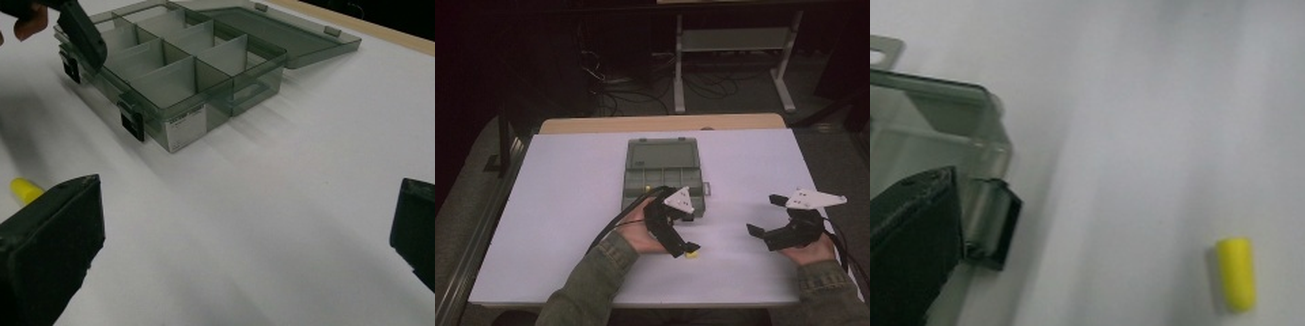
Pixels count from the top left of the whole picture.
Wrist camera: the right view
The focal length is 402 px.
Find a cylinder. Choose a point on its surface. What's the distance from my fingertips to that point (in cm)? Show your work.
Where the fingertips would meet: pixel (1156, 181), depth ≈ 11.4 cm
Cylinder: pixel (1235, 271), depth ≈ 13.9 cm
Forward = object depth - fingertip depth = 13.9 - 11.4 = 2.5 cm
Right of the fingertips ≈ 3.0 cm
Down from the fingertips ≈ 3.3 cm
Straight-line distance = √(forward² + right² + down²) = √(2.5² + 3.0² + 3.3²) = 5.1 cm
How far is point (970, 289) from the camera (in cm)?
14.5
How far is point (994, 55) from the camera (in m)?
0.191
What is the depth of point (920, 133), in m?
0.169
